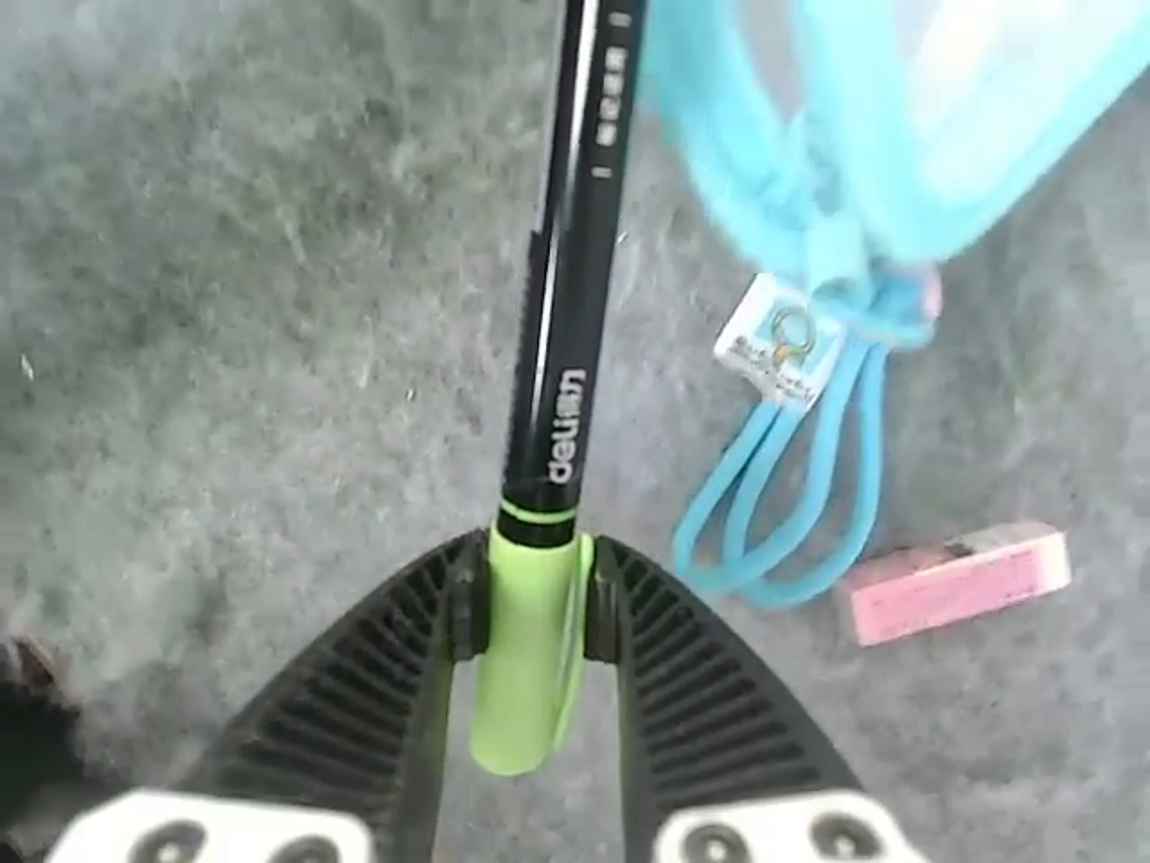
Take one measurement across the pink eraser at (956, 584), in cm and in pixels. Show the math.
Physical span ≈ 2.0 cm
Edge pixels: (945, 543), (966, 617)
Span in the image = sqrt((966 - 945)^2 + (617 - 543)^2) = 77 px
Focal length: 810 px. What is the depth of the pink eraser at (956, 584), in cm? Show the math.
Distance from the camera = focal length * physical span / span in the image = 810 * 2.0 / 77 = 21.0 cm
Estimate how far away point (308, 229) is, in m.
0.197
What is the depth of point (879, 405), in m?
0.216
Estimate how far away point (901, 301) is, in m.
0.209
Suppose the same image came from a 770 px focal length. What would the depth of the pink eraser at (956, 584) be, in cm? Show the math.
Distance from the camera = focal length * physical span / span in the image = 770 * 2.0 / 77 = 20.0 cm
